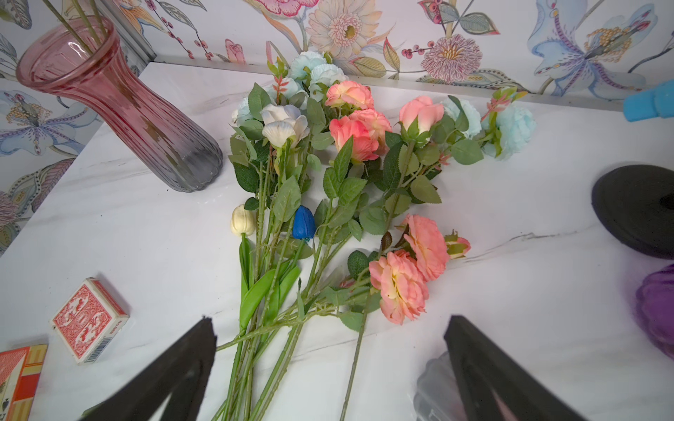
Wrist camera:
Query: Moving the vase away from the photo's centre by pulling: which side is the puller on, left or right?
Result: Left
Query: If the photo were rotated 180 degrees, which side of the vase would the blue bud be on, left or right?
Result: Left
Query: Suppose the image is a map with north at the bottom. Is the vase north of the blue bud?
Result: No
